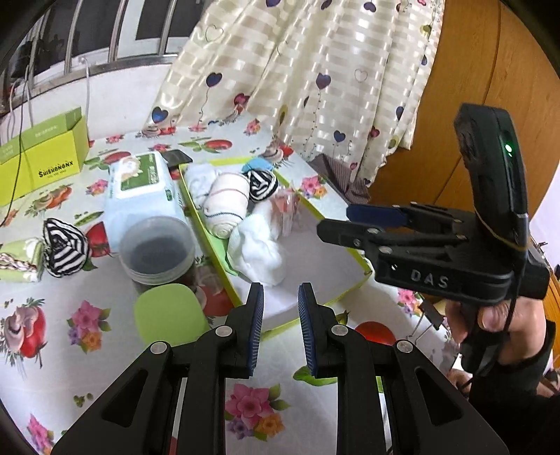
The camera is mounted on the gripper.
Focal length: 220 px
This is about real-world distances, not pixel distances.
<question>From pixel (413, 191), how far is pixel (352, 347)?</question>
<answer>Around 971 millimetres</answer>
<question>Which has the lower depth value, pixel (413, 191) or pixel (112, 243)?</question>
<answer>Pixel (112, 243)</answer>
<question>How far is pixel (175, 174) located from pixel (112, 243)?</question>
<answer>Around 207 millimetres</answer>
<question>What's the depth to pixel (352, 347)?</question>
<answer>Around 68 millimetres</answer>
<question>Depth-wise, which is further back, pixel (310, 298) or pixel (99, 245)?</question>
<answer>Pixel (99, 245)</answer>
